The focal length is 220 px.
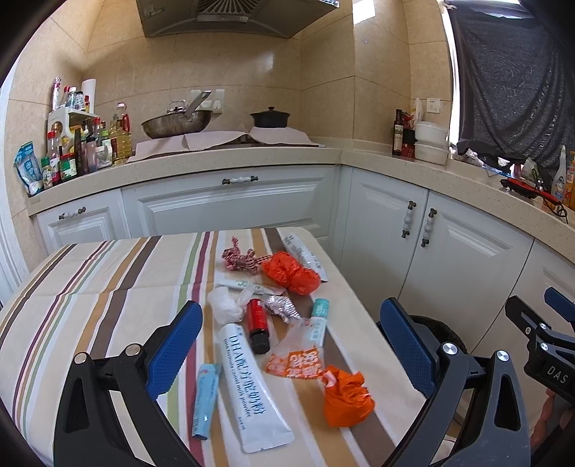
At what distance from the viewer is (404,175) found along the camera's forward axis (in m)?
0.57

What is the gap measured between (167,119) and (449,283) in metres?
1.09

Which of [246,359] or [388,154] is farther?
[388,154]

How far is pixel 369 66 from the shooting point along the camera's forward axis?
2.462ft

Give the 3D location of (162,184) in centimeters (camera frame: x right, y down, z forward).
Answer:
(-38.8, -17.2, 57.2)

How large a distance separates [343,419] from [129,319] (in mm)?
287

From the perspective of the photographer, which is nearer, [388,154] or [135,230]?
[135,230]

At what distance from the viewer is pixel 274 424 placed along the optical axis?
5.31 inches

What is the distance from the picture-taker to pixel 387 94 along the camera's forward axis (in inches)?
33.75

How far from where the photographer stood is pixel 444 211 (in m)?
0.49

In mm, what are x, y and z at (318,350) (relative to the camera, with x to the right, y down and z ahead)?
(29, 113, 208)

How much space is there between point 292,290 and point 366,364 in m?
0.14

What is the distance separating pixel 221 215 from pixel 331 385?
0.65 m

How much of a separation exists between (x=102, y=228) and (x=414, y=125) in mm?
1372

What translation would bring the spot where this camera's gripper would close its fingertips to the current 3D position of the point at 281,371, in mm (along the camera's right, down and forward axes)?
(-9, 96, 63)

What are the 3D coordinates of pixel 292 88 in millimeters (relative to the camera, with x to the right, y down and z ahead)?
(12, -931, 1115)

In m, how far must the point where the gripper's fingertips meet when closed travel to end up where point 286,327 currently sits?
0.14

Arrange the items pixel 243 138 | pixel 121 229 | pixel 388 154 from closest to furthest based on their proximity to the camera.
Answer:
pixel 121 229, pixel 243 138, pixel 388 154

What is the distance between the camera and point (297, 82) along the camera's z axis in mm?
1108

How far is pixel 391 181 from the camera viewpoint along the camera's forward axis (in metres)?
0.64

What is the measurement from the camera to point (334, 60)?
32.33 inches

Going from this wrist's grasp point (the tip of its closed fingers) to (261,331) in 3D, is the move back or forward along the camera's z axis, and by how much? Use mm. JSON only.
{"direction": "forward", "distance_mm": 92}

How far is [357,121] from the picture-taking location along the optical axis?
2.814 feet

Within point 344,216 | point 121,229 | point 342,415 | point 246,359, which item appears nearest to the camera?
point 342,415

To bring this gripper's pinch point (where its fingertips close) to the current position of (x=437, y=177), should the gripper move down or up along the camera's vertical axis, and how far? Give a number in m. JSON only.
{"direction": "up", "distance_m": 0.201}

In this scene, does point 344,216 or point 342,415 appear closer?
point 342,415

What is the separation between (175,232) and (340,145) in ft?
2.67
